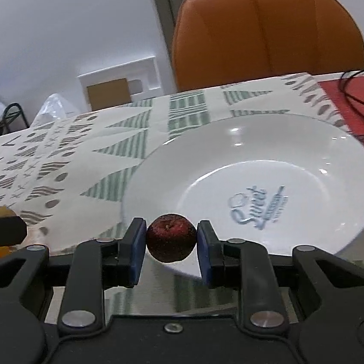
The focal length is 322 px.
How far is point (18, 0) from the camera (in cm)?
158.5
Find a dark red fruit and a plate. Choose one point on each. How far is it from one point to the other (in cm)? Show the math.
Dark red fruit: pixel (169, 238), depth ≈ 12.4 cm
Plate: pixel (328, 141), depth ≈ 26.9 cm
Offset in the image plane ≈ 14.9 cm
Depth offset = 26.9 − 12.4 = 14.5 cm
Straight-line distance = √(offset in the image plane² + depth offset²) = √(14.9² + 14.5²) = 20.8 cm
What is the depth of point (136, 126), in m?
0.47
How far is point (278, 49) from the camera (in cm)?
74.9
